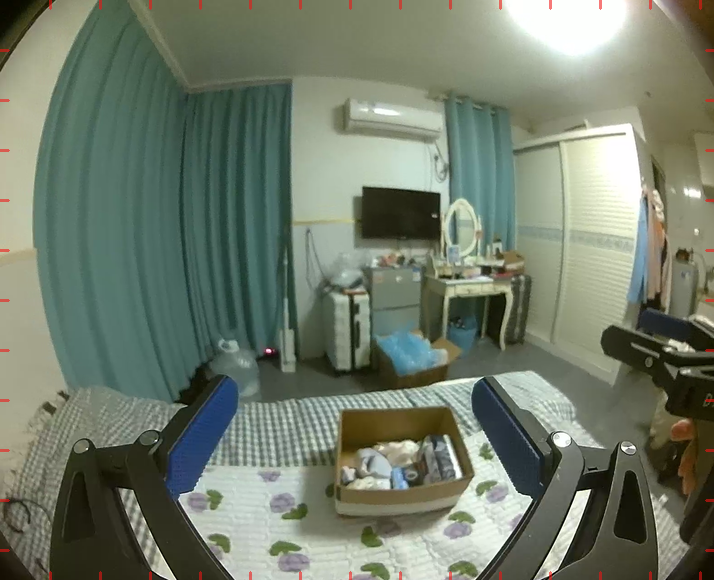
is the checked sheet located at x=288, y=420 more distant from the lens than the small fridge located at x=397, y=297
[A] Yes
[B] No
[B]
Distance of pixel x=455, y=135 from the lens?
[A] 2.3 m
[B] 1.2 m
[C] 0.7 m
[A]
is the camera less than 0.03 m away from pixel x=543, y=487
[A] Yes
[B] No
[B]
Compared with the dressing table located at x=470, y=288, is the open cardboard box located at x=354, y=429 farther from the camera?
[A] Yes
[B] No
[B]
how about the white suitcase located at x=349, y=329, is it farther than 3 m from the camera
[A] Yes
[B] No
[B]
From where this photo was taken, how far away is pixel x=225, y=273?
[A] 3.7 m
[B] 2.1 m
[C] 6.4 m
[B]
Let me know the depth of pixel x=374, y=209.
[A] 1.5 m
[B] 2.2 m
[B]
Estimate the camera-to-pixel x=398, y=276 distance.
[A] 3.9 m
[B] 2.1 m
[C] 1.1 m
[B]
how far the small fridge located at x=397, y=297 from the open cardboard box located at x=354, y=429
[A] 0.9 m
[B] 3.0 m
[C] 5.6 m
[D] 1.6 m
[D]
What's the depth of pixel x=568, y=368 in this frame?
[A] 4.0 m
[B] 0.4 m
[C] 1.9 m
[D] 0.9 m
[C]
